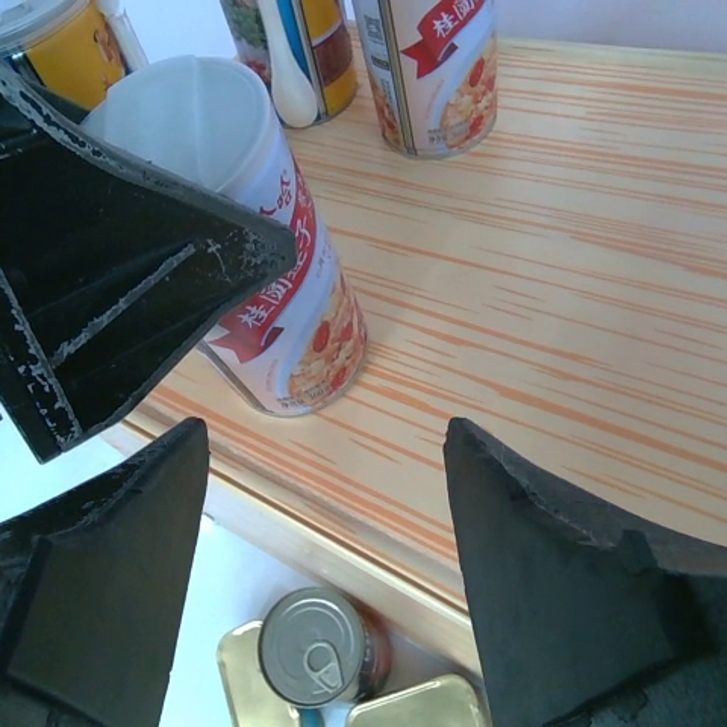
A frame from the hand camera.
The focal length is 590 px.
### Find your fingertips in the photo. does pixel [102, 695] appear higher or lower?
lower

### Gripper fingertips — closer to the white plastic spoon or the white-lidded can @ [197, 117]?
white-lidded can

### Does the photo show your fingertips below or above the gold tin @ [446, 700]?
above

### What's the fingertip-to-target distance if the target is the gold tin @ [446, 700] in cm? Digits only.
34.8

